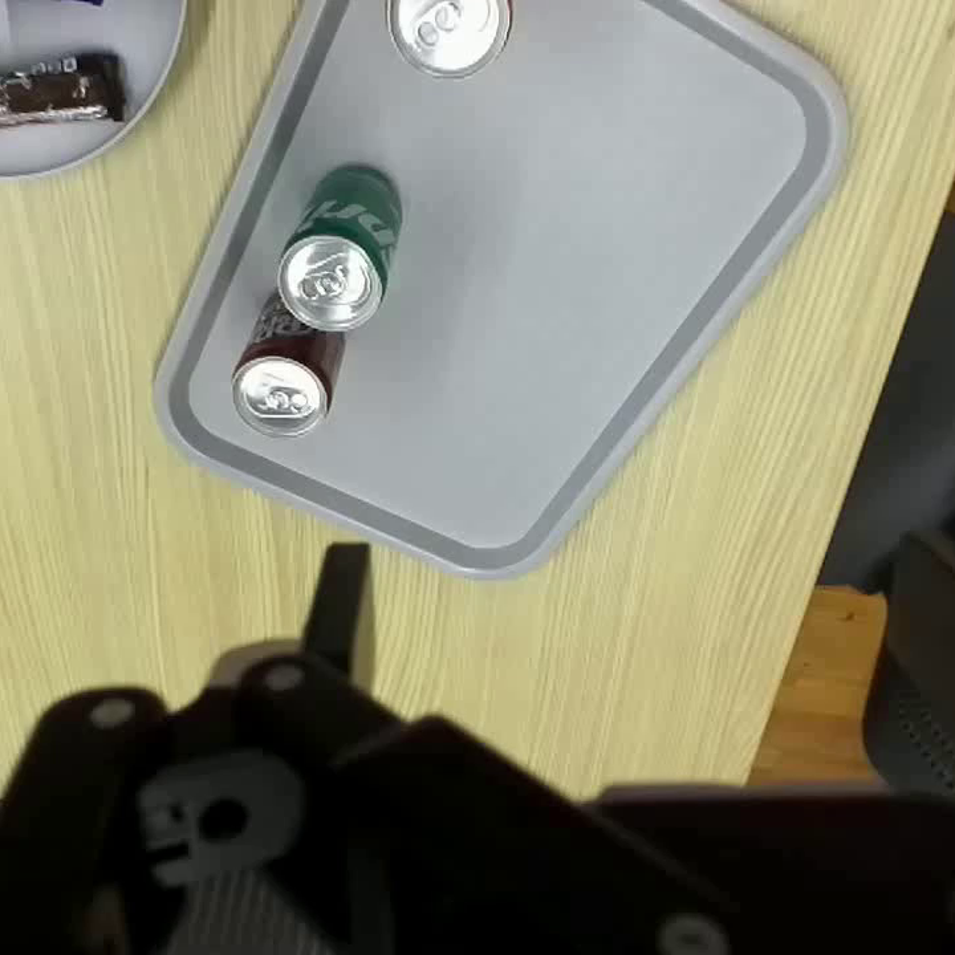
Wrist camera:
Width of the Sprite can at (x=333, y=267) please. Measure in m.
0.051 meters
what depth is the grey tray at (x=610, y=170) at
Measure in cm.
56.5 centimeters
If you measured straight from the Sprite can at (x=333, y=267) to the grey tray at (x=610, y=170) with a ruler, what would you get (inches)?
7.2 inches
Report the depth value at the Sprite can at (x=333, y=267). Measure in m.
0.493 meters
